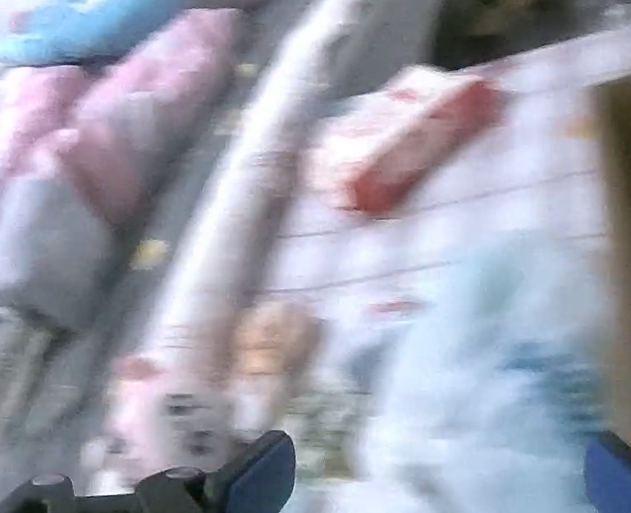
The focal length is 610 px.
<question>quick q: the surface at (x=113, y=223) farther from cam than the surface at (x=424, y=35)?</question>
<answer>Nope.</answer>
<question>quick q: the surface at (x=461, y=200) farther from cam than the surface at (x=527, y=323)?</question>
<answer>Yep.</answer>
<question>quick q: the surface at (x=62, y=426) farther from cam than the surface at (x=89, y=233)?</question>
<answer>Nope.</answer>
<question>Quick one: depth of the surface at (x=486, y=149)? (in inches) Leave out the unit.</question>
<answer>23.0</answer>
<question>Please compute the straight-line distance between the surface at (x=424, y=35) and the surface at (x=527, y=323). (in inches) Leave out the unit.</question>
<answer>46.8</answer>
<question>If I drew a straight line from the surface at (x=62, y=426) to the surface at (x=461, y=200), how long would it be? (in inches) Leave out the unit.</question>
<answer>20.5</answer>
